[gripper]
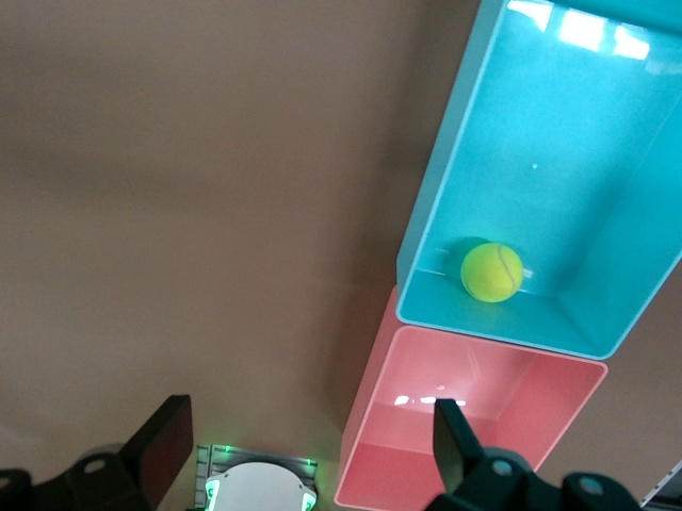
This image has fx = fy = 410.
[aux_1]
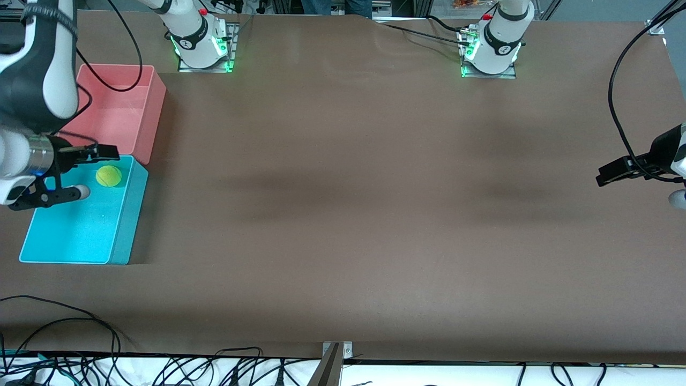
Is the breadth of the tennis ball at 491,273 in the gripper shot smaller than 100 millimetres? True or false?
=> true
